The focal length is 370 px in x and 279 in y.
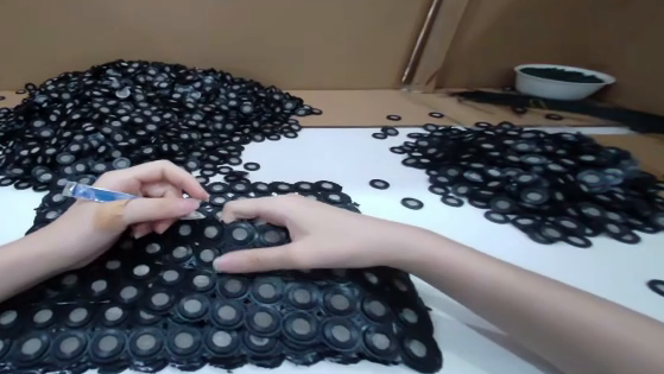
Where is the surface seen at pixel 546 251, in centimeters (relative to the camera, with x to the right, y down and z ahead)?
(15.5, 6.2, 38.4)

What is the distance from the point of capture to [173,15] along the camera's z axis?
0.520 m

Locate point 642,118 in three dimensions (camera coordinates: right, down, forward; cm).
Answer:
(39.5, -13.3, 67.3)

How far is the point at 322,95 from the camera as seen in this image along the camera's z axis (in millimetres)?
630

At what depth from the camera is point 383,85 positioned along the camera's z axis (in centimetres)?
68.5

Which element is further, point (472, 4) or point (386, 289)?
point (472, 4)

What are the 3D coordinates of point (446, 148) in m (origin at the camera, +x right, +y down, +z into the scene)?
(0.120, -0.061, 0.490)

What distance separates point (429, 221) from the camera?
393mm

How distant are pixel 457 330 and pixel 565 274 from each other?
117mm

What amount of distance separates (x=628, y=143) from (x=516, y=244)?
314 millimetres

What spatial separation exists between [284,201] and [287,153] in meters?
0.198

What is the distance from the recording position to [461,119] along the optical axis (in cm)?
61.1

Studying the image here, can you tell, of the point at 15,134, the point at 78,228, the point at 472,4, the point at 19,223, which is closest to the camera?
the point at 78,228

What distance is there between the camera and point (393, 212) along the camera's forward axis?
0.396 meters

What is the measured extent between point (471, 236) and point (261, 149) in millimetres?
232

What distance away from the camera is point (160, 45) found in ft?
1.754

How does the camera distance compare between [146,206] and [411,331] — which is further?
[411,331]

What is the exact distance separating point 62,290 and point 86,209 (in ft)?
0.262

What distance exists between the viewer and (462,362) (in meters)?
0.276

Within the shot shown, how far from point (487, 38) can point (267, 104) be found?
0.392 metres

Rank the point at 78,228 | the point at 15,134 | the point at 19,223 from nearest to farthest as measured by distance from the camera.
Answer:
the point at 78,228 → the point at 19,223 → the point at 15,134

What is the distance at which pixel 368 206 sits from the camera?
1.301 feet
